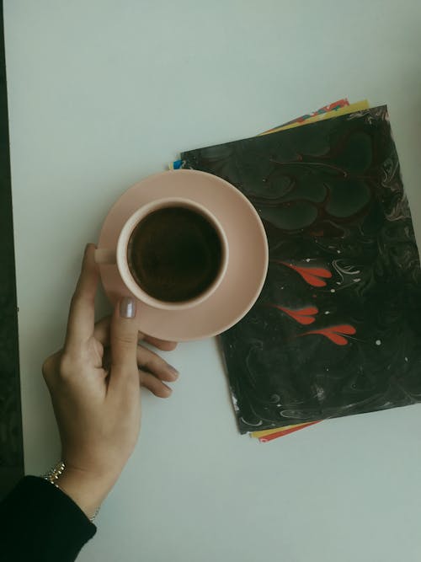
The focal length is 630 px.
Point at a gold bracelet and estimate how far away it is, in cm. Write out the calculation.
Location: (55, 478)
Edge pixels: (50, 468), (94, 518)
Size in pixels = √((94 - 50)² + (518 - 468)²) = 67 px
Physical size ≈ 5.7 cm
Distance = focal length · physical size / size in pixels = 630 · 5.7 / 67 = 53.6 cm
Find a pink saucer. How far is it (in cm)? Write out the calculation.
Location: (239, 250)
Edge pixels: (172, 171), (219, 333)
Size in pixels = √((219 - 172)² + (333 - 171)²) = 169 px
Physical size ≈ 14.3 cm
Distance = focal length · physical size / size in pixels = 630 · 14.3 / 169 = 53.3 cm
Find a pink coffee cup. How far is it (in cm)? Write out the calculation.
Location: (124, 243)
Edge pixels: (95, 259), (226, 246)
Size in pixels = √((226 - 95)² + (259 - 246)²) = 132 px
Physical size ≈ 10.7 cm
Distance = focal length · physical size / size in pixels = 630 · 10.7 / 132 = 51.1 cm
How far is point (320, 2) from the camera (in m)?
0.58
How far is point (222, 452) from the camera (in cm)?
56.5
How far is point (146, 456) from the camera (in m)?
0.56
